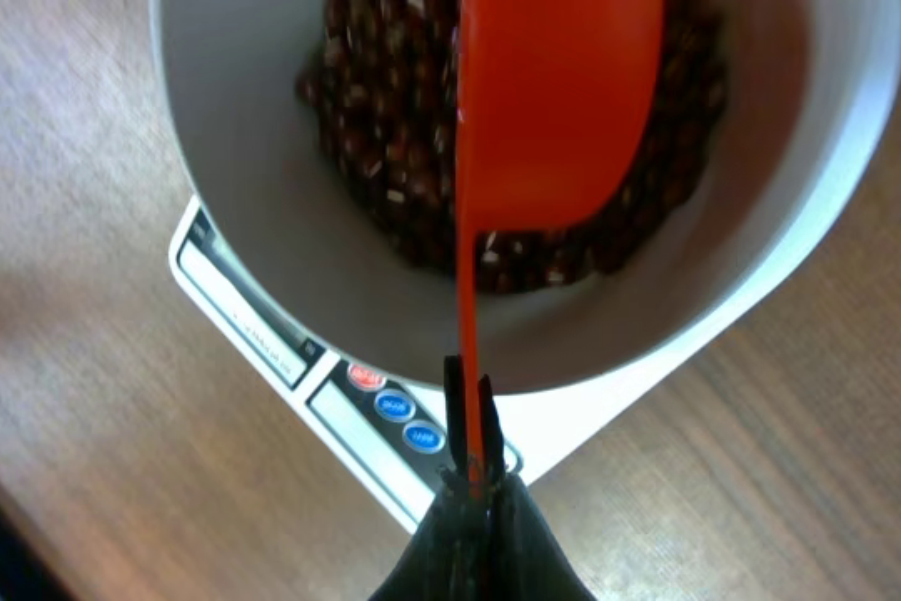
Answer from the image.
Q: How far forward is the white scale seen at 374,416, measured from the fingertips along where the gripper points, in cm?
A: Approximately 8.4 centimetres.
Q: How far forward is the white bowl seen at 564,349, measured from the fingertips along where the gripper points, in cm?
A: Approximately 3.2 centimetres.
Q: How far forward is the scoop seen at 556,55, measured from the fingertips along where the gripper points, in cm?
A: Approximately 3.8 centimetres.
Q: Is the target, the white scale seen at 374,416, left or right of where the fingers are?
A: From what I can see, left.
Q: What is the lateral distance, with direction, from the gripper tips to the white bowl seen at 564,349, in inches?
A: From here, 0.6 inches right.
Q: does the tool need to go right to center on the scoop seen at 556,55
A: yes
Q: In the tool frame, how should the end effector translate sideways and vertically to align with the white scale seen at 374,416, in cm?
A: Move the gripper 4.1 centimetres left and 4.6 centimetres down.
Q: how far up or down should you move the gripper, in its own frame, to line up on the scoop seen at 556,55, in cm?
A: The up/down offset of the scoop seen at 556,55 from the tool axis, in the gripper's own frame, is 7.1 centimetres up.
